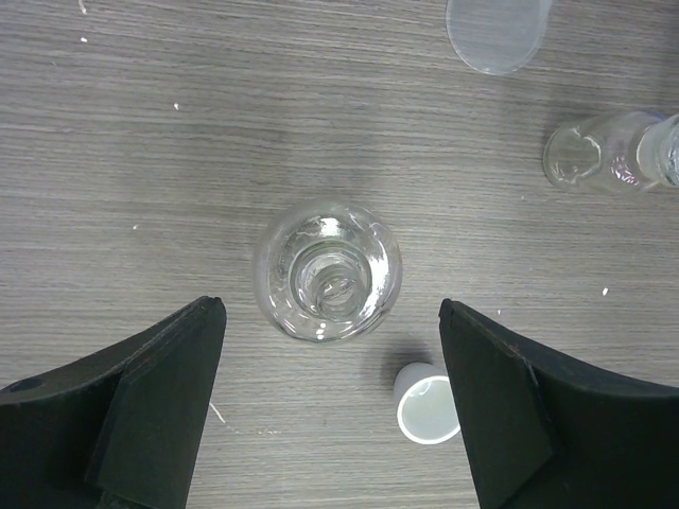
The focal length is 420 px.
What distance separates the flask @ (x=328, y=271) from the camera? around 19.7 cm
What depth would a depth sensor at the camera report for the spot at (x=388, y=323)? around 27.5 cm
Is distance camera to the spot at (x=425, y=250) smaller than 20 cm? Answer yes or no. no
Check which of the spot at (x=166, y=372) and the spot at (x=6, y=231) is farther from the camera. the spot at (x=6, y=231)
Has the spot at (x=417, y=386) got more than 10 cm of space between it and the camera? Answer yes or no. yes
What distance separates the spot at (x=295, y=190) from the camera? around 25.0 cm
